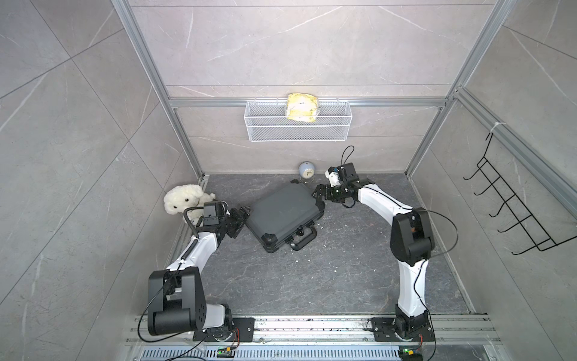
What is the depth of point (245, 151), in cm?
116.0
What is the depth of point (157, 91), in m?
0.881
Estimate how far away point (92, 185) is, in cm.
61.2
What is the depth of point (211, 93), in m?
0.921
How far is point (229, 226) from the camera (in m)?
0.768
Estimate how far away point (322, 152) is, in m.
1.174
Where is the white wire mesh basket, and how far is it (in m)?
(262, 122), 0.906 m
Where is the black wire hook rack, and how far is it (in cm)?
(487, 185), 75.4 cm
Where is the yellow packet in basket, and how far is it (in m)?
(301, 107), 0.877 m
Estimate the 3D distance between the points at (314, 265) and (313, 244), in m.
0.095
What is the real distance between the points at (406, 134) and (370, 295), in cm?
76.9
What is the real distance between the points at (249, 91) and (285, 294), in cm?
82.8
